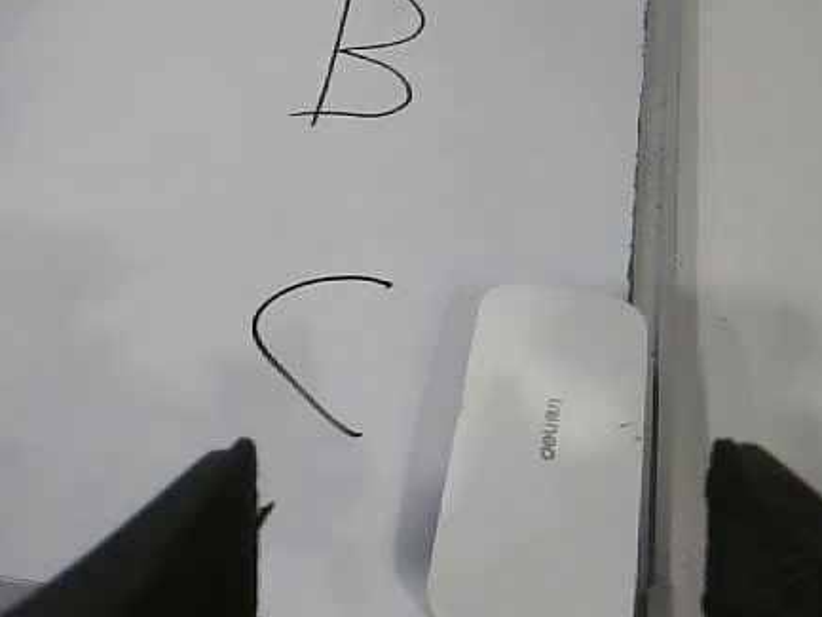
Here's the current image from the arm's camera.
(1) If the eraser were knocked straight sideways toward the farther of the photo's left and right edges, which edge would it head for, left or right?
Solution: left
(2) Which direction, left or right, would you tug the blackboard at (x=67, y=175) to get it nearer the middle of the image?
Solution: right
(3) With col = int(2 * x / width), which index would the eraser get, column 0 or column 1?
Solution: column 1
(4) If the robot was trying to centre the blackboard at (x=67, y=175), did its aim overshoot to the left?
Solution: no
